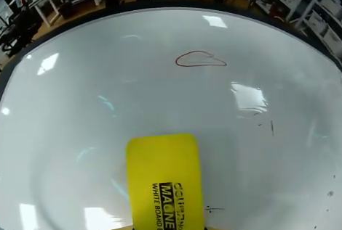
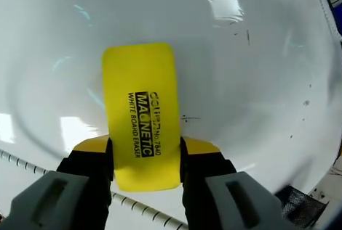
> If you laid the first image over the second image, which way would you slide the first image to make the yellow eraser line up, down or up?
Up
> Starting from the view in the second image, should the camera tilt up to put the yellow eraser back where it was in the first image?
Yes
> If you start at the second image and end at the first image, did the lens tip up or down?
Up
